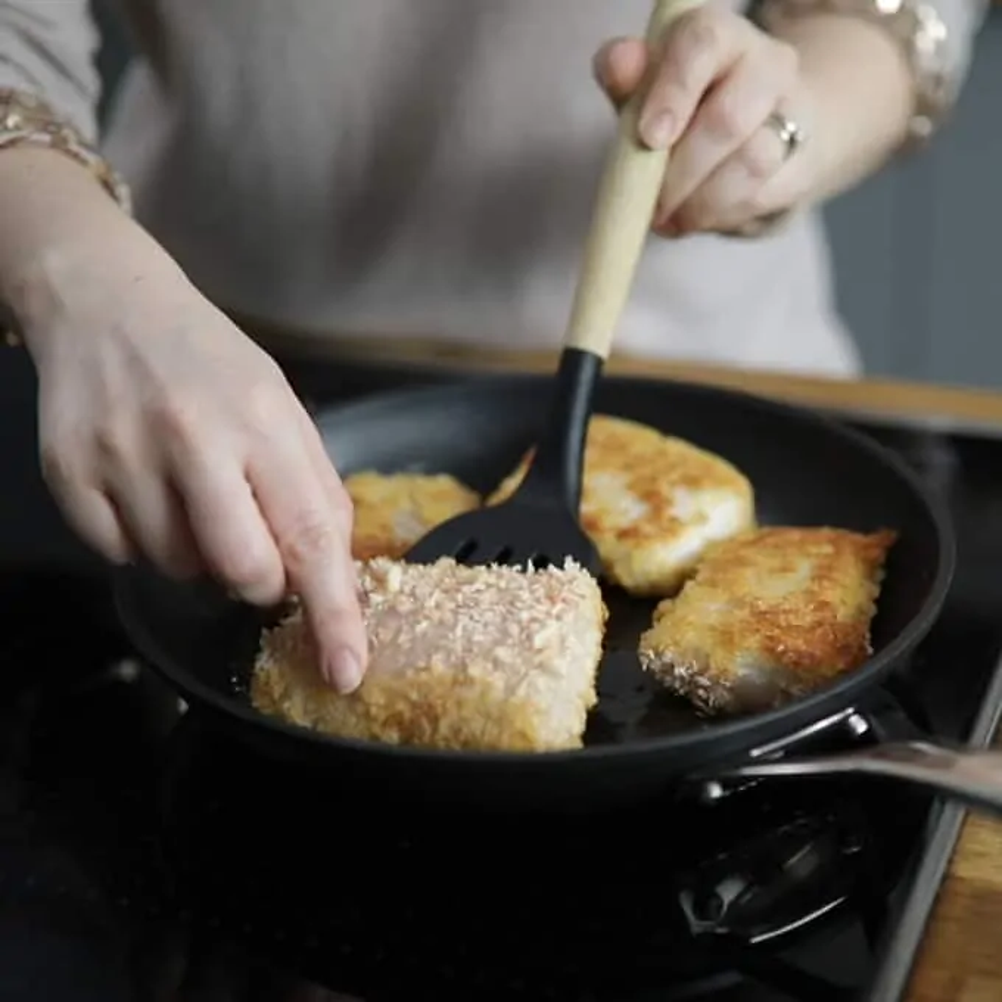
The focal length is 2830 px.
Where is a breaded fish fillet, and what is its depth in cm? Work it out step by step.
Position in the image: (451, 659)
Opposite edges: (254, 680), (601, 644)
Apparent size = sqrt((601 - 254)^2 + (680 - 644)^2) = 349 px
True size: about 10.8 cm
Distance = focal length * true size / apparent size = 2830 * 10.8 / 349 = 87.6 cm
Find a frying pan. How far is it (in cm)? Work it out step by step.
Position in the image: (628, 700)
Opposite edges: (151, 659), (946, 529)
Apparent size = sqrt((946 - 151)^2 + (659 - 529)^2) = 806 px
True size: about 27.5 cm
Distance = focal length * true size / apparent size = 2830 * 27.5 / 806 = 96.6 cm
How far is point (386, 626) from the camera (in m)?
0.882
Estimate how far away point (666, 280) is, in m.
1.255
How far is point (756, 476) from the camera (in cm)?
105.8
